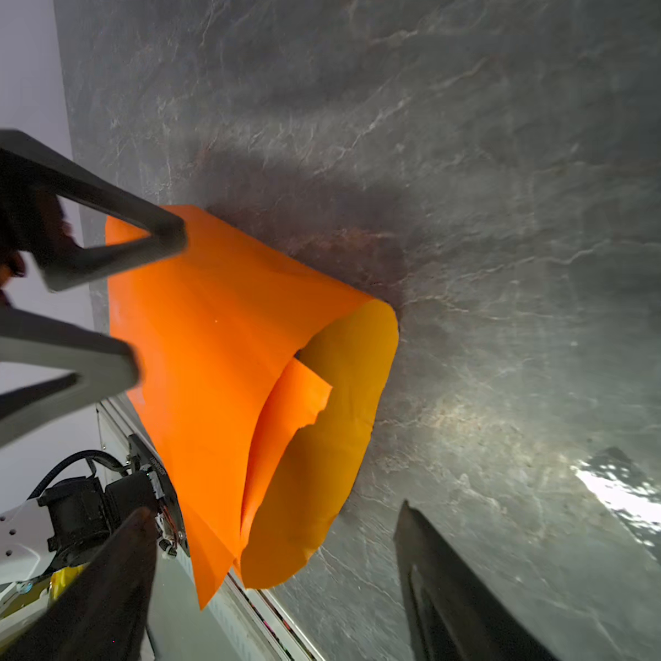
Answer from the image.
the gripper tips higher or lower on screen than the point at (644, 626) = higher
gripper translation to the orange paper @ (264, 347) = left 0 cm; up 1 cm; forward 6 cm
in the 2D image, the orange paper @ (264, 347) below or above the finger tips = above
